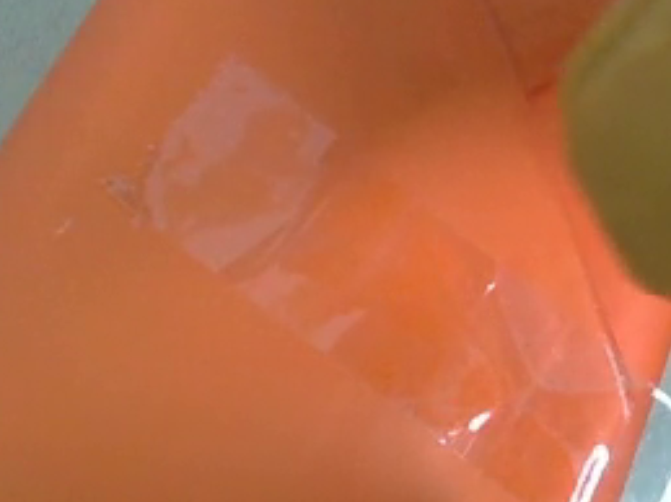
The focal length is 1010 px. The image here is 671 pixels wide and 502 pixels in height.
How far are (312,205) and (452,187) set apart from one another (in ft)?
0.046

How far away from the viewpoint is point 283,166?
0.312 ft

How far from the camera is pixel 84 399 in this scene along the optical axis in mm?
88

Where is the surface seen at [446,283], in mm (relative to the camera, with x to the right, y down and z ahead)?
(11, 3, 97)

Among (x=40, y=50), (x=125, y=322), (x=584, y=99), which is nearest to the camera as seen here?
(x=584, y=99)

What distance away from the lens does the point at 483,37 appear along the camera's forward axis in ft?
0.337

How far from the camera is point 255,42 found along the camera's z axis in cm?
9.7

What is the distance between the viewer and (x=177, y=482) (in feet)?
0.290

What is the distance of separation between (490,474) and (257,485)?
0.022 metres

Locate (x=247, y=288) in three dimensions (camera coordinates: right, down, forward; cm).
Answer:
(-0.8, 0.3, 9.3)

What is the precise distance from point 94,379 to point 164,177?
1.8 cm

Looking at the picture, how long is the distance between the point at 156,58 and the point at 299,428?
3.6 cm

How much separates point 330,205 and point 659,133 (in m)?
0.041

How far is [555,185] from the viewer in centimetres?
10.2

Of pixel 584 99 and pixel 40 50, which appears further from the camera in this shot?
pixel 40 50

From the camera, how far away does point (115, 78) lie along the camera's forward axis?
9.4 centimetres

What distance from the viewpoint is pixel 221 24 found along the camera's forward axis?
9.6 centimetres

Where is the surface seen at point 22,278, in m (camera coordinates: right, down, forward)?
(-0.026, 0.002, 0.089)

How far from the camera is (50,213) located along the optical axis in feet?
0.297

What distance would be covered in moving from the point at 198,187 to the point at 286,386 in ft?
0.064

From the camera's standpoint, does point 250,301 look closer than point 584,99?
No

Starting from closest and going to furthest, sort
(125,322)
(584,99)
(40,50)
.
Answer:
(584,99), (125,322), (40,50)
